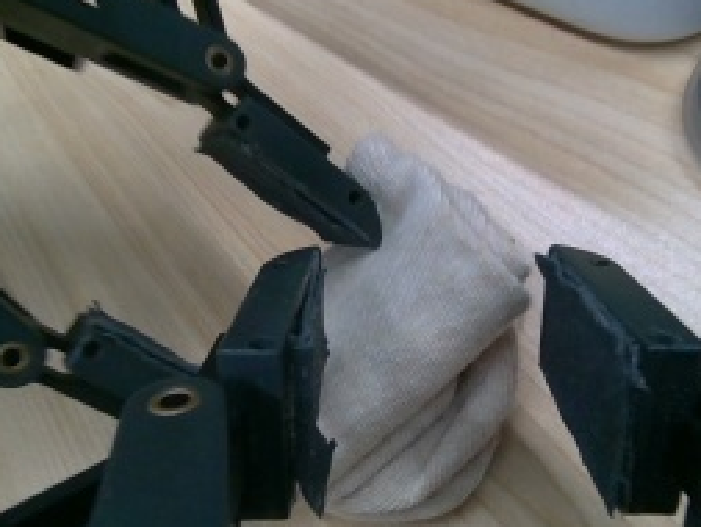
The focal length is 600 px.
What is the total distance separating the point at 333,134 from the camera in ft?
0.618

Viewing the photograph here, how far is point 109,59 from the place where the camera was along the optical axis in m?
0.109

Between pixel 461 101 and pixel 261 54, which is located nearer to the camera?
pixel 461 101

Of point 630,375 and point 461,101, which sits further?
point 461,101

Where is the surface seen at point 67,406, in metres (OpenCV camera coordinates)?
(-0.078, 0.040, 0.173)

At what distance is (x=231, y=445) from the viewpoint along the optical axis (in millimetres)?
66

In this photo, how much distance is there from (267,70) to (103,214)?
0.246 ft

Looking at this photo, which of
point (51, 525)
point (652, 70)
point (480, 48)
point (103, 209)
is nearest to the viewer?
point (51, 525)

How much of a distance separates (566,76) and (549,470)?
0.109m

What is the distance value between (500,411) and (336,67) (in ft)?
0.432

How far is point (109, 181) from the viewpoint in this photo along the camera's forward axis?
21.3cm

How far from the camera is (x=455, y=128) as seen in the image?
0.173 m

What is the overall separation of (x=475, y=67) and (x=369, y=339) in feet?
0.349

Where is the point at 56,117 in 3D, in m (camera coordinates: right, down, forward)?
(-0.116, -0.058, 0.243)

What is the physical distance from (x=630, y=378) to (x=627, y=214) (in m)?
0.087

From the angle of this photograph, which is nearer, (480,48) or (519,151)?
(519,151)

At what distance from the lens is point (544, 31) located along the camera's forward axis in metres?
0.179

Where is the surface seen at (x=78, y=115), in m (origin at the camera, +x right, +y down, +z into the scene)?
(-0.106, -0.058, 0.239)

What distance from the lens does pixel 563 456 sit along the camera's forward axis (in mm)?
123

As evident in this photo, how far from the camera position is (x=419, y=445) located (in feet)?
0.385

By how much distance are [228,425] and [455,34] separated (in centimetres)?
16.1

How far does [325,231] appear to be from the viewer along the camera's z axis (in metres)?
0.129

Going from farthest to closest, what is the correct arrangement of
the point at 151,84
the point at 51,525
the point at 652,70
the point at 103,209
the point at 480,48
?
the point at 103,209 → the point at 480,48 → the point at 652,70 → the point at 151,84 → the point at 51,525
